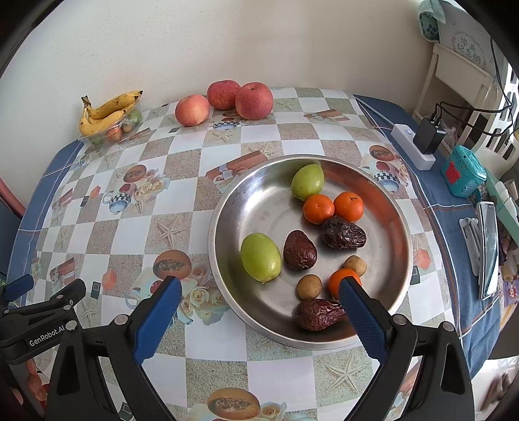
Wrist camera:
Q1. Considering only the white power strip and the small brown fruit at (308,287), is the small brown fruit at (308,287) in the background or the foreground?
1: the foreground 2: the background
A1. 1

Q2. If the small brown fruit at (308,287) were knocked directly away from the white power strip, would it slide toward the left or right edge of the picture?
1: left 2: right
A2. 1

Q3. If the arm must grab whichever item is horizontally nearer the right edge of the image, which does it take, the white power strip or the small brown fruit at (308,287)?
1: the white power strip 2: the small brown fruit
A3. 1

